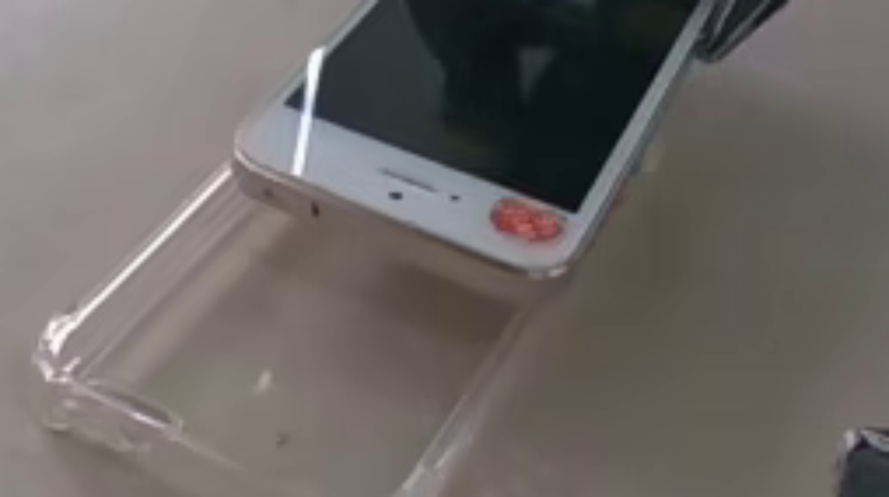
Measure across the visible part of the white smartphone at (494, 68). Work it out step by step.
Physical size ≈ 5.4 cm
Opposite edges: (363, 7), (648, 140)
Size in the image = √((648 − 363)² + (140 − 7)²) = 315 px
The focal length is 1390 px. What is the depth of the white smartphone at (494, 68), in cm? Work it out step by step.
Distance from the camera = focal length × physical size ÷ size in the image = 1390 × 5.4 ÷ 315 = 23.8 cm
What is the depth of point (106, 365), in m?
0.20
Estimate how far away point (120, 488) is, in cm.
18.7
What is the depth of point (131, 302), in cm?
21.2
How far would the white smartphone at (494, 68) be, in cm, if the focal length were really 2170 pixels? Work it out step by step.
Distance from the camera = focal length × physical size ÷ size in the image = 2170 × 5.4 ÷ 315 = 37.2 cm
